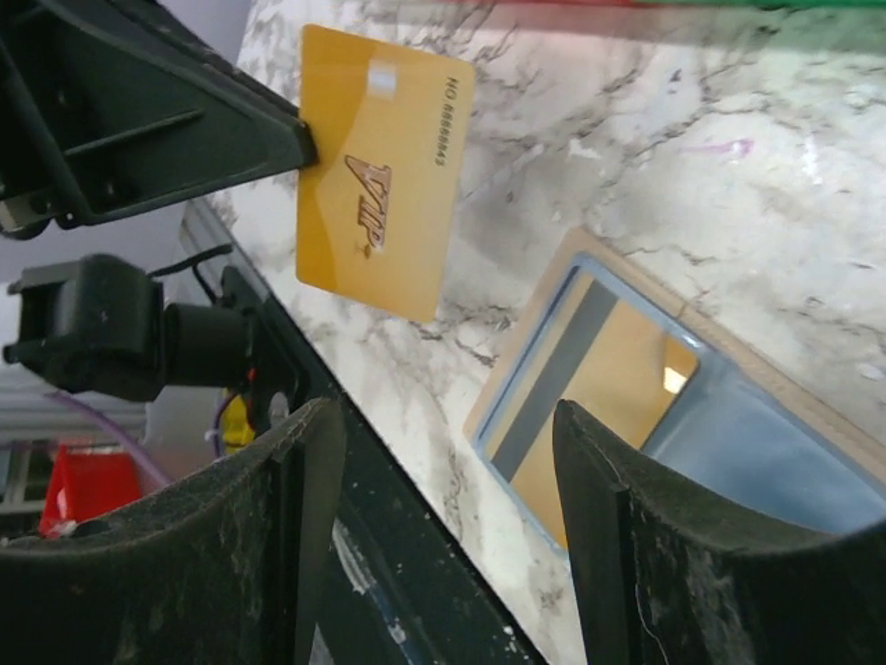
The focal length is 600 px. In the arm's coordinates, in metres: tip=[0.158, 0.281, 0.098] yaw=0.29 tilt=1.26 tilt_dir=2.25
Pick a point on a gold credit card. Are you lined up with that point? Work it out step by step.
Gold credit card: pixel (384, 90)
Where the gripper would land if it went straight down: (630, 423)
Offset right in the image ~ -0.012 m
Offset up in the image ~ 0.090 m
Image right, in the arm's axes = (cos(yaw), sin(yaw)) = (cos(0.29), sin(0.29)) = (0.958, 0.286)
Image up, in the arm's axes = (-sin(yaw), cos(yaw)) = (-0.286, 0.958)
Move = offset right * image right + offset up * image up = -0.012 * (0.958, 0.286) + 0.090 * (-0.286, 0.958) = (-0.037, 0.083) m
Goal = tip + move = (0.158, 0.281) + (-0.037, 0.083) = (0.121, 0.364) m
Length of the move = sqrt((-0.037)**2 + 0.083**2) = 0.091 m
Lined up (within 0.02 m)? 0.091 >= 0.02, so no
